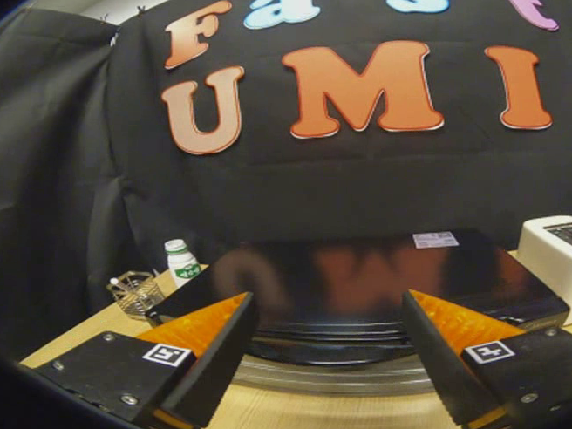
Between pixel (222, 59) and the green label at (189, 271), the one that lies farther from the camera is pixel (222, 59).
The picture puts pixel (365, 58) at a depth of 38 centimetres.
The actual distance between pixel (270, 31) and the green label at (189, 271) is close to 65 centimetres.
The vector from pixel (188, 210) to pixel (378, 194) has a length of 63 centimetres.
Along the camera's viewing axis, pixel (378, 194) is 50 centimetres out.
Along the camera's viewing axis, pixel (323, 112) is 47 centimetres out.
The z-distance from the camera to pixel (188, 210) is 68 centimetres.
